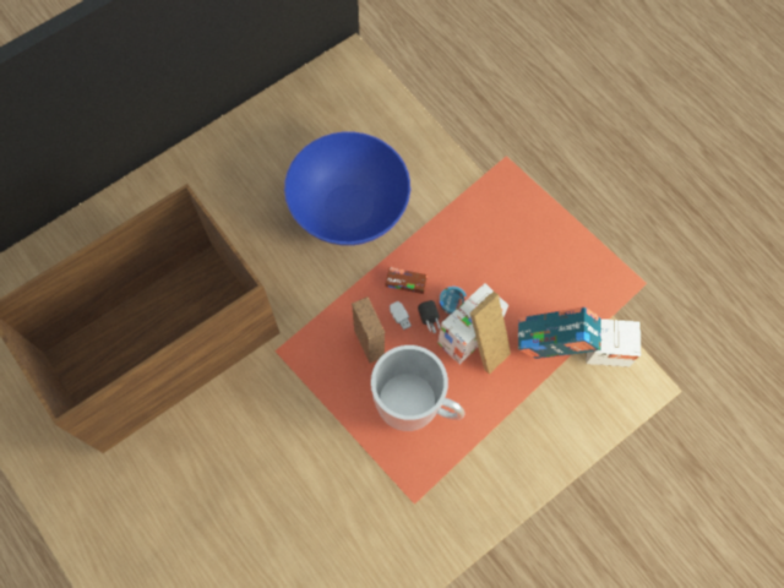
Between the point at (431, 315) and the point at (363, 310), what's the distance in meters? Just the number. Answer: 0.121
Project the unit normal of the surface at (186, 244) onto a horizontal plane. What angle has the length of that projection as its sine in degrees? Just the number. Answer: 90
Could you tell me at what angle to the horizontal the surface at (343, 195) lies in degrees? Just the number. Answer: 0
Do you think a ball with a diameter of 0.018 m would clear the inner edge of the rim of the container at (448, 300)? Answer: Yes.
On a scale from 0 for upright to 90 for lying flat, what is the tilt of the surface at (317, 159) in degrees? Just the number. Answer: 30
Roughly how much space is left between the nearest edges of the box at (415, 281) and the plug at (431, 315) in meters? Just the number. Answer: 0.019
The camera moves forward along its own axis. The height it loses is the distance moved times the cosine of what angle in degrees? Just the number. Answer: 21
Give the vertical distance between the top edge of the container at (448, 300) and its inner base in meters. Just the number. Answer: 0.012
